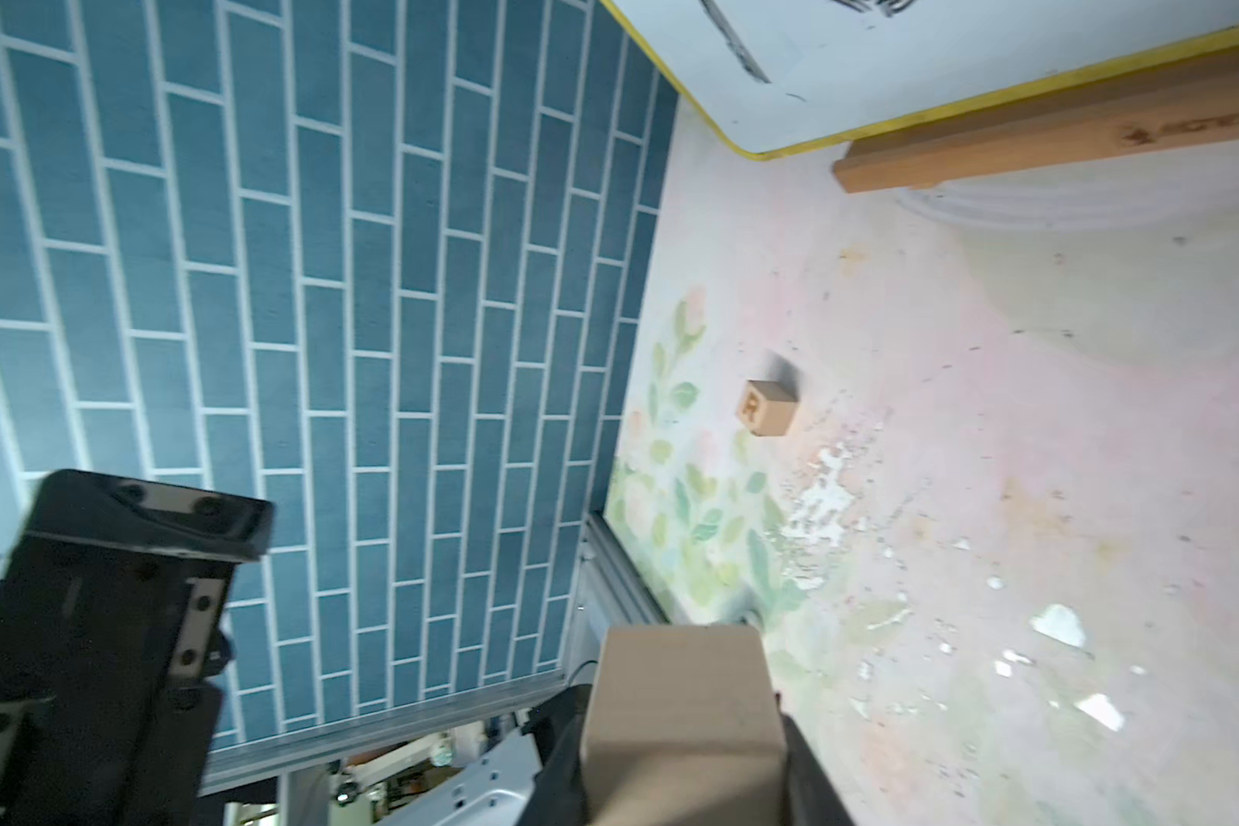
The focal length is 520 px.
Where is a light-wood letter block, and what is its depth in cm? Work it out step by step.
Pixel: (682, 730)
Edges: (580, 755), (788, 755)
Apparent span = 788 − 580 = 208 px
True span ≈ 3.0 cm
Depth = focal length × true span ÷ apparent span = 520 × 3.0 ÷ 208 = 7.5 cm
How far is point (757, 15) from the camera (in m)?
0.247
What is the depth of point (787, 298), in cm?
40.1
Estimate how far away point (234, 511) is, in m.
0.202
